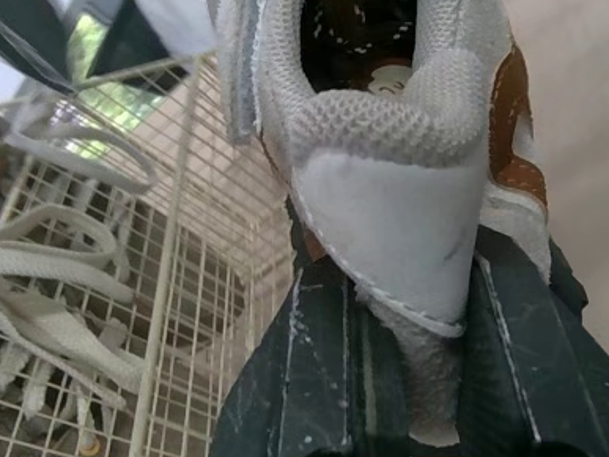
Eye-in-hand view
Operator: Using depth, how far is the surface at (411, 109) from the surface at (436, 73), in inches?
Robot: About 0.5 in.
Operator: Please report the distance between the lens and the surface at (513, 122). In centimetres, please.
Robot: Close to 9.7 cm.
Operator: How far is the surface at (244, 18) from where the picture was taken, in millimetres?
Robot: Somewhere near 86 mm.
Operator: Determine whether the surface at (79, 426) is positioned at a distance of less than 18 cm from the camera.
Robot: No.
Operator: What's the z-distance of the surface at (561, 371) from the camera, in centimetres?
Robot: Depth: 6.1 cm.
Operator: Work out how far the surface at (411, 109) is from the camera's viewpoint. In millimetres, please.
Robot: Estimated at 65 mm.
